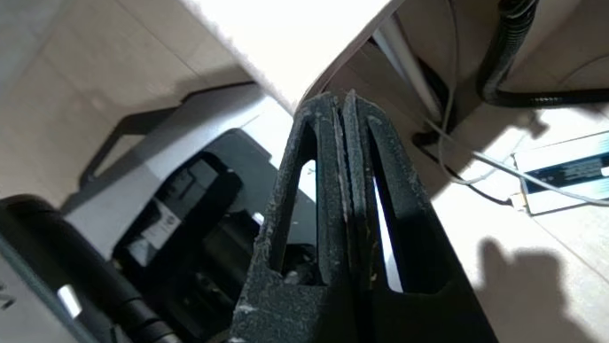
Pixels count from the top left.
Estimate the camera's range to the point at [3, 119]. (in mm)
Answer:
1269 millimeters
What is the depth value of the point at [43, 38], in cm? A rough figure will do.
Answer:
124 centimeters
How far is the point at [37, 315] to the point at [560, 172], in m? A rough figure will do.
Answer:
0.86 meters
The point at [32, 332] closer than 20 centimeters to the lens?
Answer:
No
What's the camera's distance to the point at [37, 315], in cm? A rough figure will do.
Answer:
31 centimeters
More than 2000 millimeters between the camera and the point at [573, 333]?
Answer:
No
